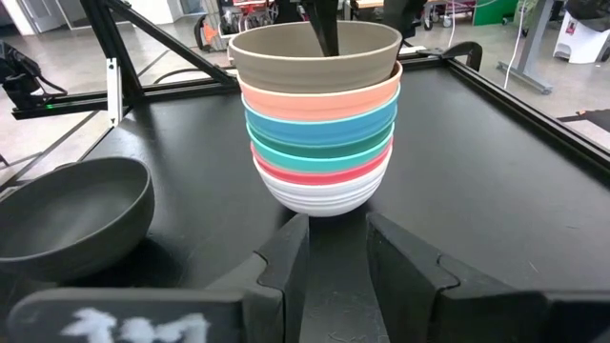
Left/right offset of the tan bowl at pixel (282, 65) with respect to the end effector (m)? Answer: Maybe 0.027 metres to the left.
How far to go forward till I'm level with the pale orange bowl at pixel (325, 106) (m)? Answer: 0.141 metres along the approach axis.
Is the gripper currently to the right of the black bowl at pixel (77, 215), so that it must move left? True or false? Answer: True.
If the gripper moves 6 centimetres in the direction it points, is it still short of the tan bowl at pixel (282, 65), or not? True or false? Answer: True.
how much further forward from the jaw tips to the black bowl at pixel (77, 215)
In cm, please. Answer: 22.3 centimetres or so.
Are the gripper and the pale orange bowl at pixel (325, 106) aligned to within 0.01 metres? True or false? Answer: False.
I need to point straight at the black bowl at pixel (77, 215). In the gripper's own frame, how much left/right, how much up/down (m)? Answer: The gripper should go 0.281 metres to the left and 0.117 metres down.
